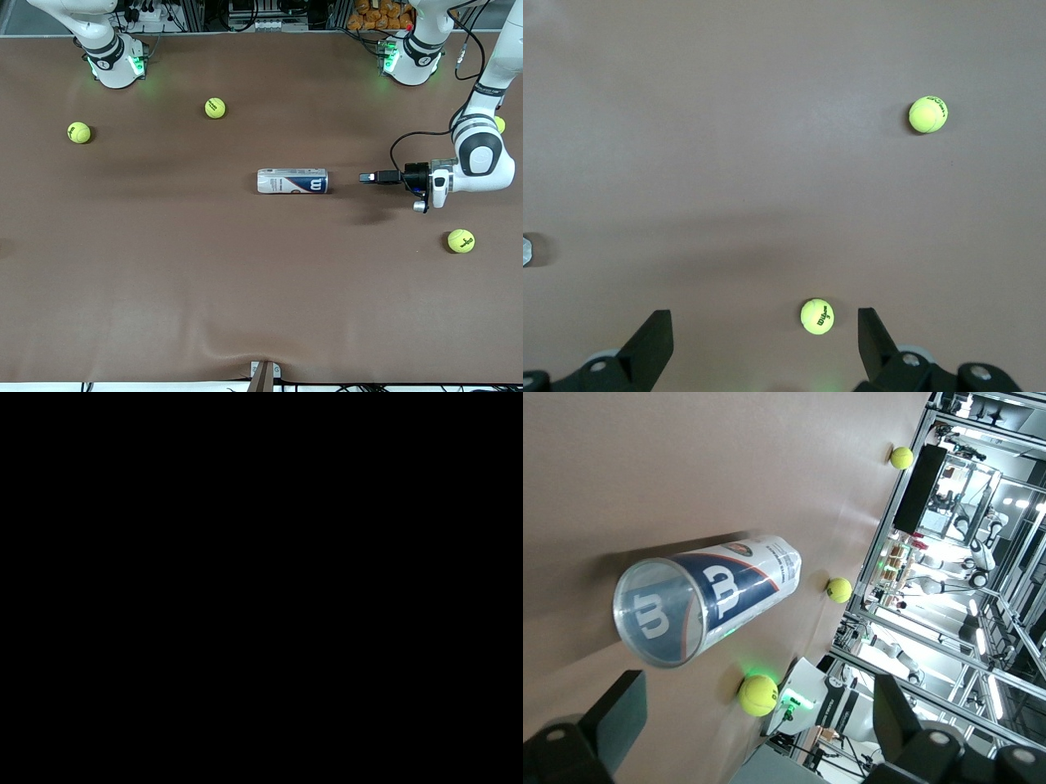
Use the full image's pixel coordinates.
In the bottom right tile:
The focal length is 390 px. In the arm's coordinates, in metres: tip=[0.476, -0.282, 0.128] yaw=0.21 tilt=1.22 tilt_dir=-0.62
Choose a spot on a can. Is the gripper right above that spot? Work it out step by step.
Can: at (707, 606)
Where the gripper would land: (542, 575)
Error right in the picture ≈ 0.051 m
Error up in the picture ≈ -0.055 m
Picture right, in the arm's axes = (cos(yaw), sin(yaw)) = (cos(0.21), sin(0.21)) = (0.978, 0.208)
Picture up, in the arm's axes = (-sin(yaw), cos(yaw)) = (-0.208, 0.978)
Move = error right × picture right + error up × picture up = 0.051 × (0.978, 0.208) + (-0.055) × (-0.208, 0.978) = (0.061, -0.043) m
Goal = tip + move = (0.476, -0.282) + (0.061, -0.043) = (0.537, -0.325) m
Distance to move = √(0.061² + (-0.043)²) = 0.075 m
Lined up (within 0.02 m)? 0.075 ≥ 0.02, so no
